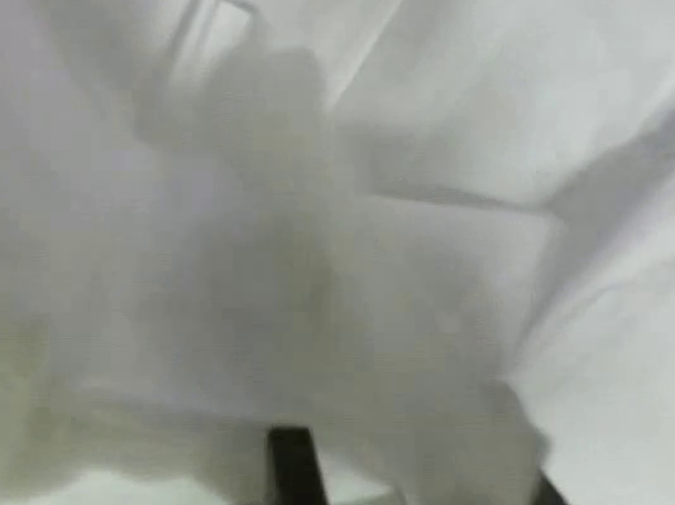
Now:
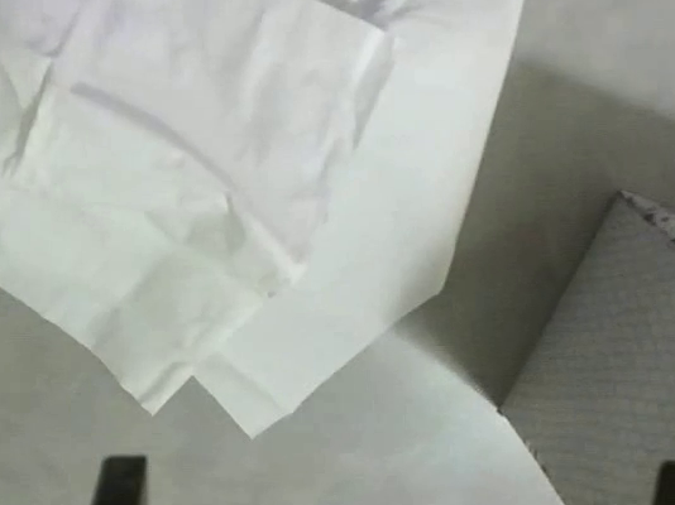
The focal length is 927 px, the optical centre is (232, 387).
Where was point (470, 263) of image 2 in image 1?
out of view
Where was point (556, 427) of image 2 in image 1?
out of view
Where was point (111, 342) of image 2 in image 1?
out of view
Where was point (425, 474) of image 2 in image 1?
out of view
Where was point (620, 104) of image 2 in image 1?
out of view
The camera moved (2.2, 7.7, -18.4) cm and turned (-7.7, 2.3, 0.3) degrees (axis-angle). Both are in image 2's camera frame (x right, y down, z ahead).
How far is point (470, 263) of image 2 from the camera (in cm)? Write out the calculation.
Same point in image 1: out of view, so can't triangulate
Depth by eye ≈ 40.1 cm
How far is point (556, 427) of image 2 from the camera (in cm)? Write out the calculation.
Same point in image 1: out of view, so can't triangulate
Depth by eye ≈ 38.1 cm
